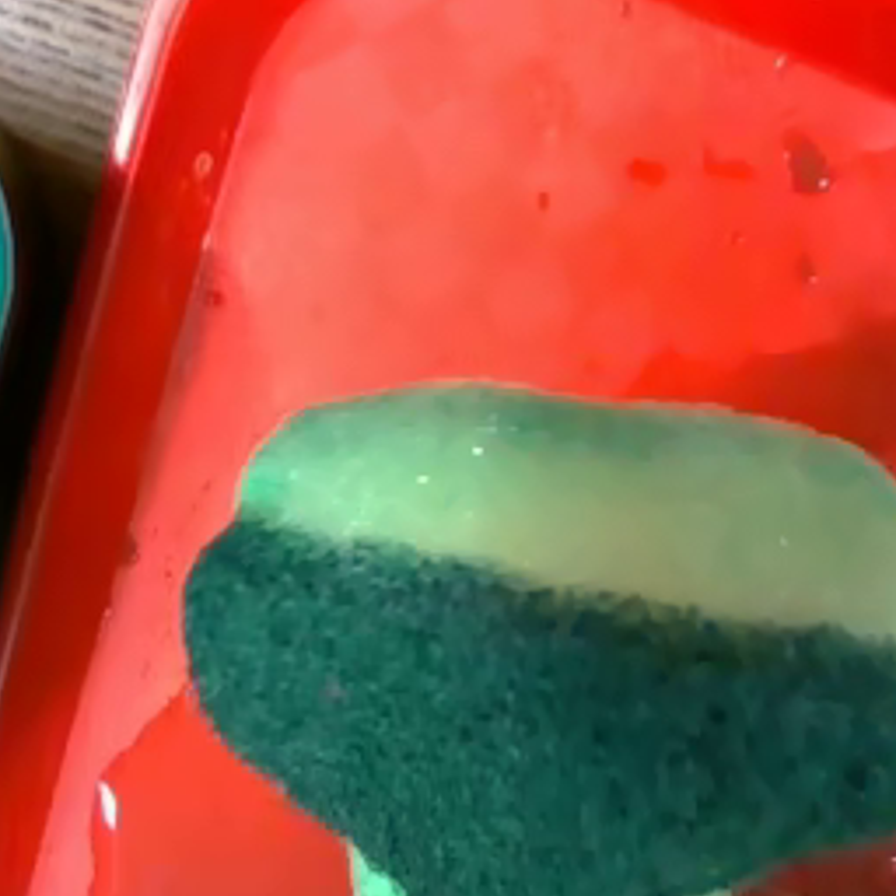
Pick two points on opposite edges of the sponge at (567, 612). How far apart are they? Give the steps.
Actual size ~ 3.9 cm
Edge pixels: (449, 387), (712, 889)
Size in pixels = sqrt((712 - 449)**2 + (889 - 387)**2) = 567 px
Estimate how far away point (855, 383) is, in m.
0.188
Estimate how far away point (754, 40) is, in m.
0.170
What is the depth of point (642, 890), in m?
0.074
